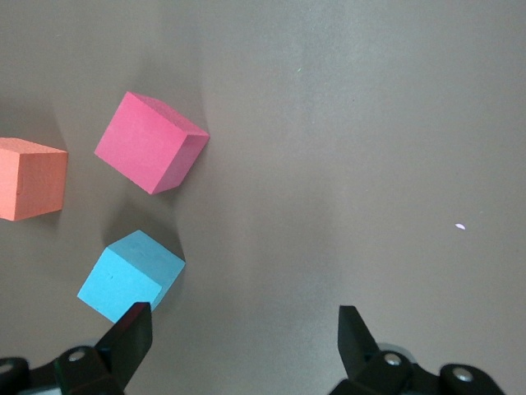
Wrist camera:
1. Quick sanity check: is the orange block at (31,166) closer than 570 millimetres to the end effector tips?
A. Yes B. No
A. Yes
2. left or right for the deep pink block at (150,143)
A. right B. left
B. left
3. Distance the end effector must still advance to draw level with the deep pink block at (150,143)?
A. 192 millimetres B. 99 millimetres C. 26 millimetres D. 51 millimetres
B. 99 millimetres
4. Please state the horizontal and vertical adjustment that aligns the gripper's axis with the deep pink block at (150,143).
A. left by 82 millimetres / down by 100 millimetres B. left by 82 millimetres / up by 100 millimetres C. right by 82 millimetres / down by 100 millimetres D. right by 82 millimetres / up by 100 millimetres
B. left by 82 millimetres / up by 100 millimetres
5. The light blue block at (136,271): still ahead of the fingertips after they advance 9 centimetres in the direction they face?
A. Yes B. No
A. Yes
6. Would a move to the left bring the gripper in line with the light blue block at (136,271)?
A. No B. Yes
B. Yes
